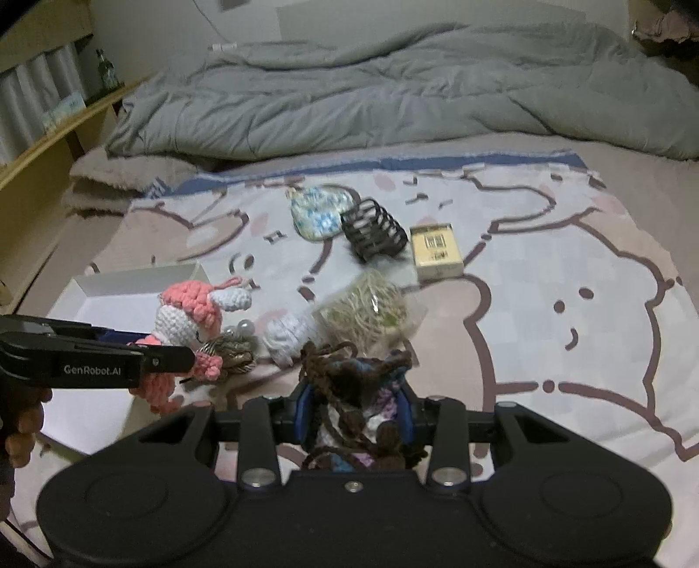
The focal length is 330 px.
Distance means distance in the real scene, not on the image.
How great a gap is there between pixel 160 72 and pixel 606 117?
1.285 metres

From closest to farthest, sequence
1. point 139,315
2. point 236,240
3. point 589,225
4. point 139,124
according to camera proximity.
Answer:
point 589,225, point 139,315, point 236,240, point 139,124

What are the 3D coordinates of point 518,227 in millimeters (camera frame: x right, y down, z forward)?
(214, -101, 382)

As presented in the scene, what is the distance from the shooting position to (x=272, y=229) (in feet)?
1.526

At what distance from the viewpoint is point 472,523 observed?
0.142ft

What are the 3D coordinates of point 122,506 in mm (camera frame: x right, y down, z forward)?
(-41, 36, 38)

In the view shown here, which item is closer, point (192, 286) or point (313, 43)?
point (192, 286)

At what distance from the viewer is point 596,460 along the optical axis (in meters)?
0.051

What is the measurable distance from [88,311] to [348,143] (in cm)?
61.9

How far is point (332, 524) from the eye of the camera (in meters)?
0.045

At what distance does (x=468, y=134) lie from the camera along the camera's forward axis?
613 millimetres

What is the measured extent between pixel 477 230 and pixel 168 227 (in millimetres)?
536

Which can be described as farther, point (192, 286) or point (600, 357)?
point (600, 357)

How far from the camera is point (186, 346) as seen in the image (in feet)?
0.679

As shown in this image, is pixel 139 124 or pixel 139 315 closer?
pixel 139 315

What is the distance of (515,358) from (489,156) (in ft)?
1.397

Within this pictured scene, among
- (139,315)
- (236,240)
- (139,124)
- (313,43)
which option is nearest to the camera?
(139,315)

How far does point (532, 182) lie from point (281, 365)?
0.453 meters

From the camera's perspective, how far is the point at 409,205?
452mm

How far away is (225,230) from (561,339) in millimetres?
490

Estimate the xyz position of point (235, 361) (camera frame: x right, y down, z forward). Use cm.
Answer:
(-11.4, 5.4, 29.2)

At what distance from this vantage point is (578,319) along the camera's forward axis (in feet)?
0.914

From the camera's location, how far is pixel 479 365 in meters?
0.273
